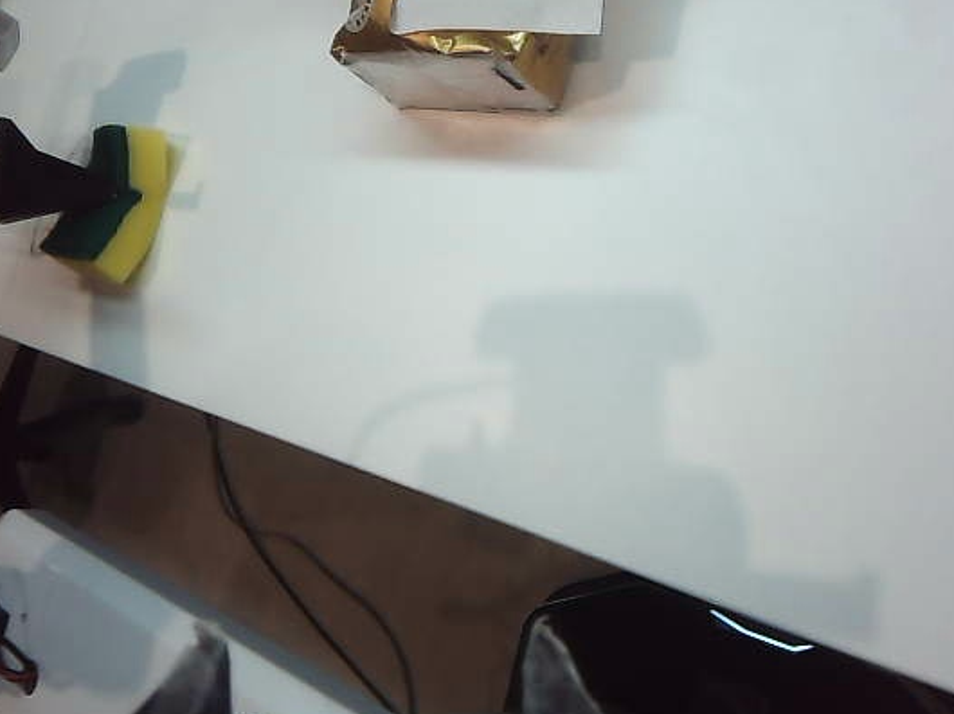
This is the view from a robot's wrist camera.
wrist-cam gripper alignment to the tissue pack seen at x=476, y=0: Right 1.0 centimeters, then up 2.0 centimeters
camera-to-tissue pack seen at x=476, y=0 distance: 32.7 centimeters
